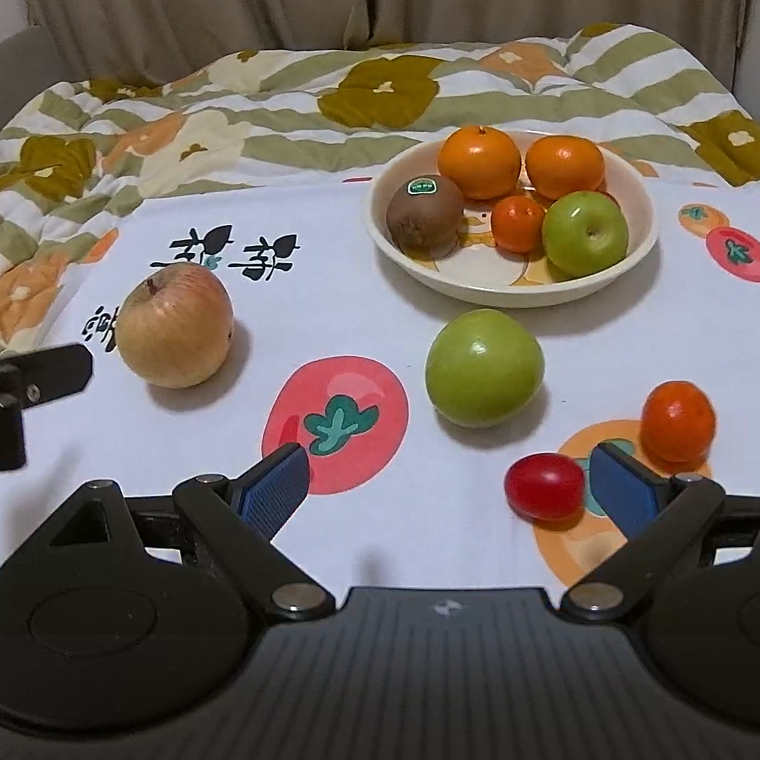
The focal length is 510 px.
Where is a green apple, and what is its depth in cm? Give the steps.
Pixel: (485, 364)
Endpoints: (438, 412), (523, 327)
Size in the image = √((523 − 438)² + (412 − 327)²) = 120 px
Actual size ≈ 5.4 cm
Distance = focal length × actual size / size in the image = 510 × 5.4 / 120 = 22.9 cm
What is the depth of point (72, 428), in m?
0.254
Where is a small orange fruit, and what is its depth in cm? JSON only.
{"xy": [560, 165], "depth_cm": 33.5}
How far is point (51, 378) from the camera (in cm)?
13.4
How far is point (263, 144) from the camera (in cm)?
82.4
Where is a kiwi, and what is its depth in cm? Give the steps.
Pixel: (424, 214)
Endpoints: (386, 211), (463, 211)
Size in the image = 463 − 386 = 77 px
Actual size ≈ 4.9 cm
Distance = focal length × actual size / size in the image = 510 × 4.9 / 77 = 32.5 cm
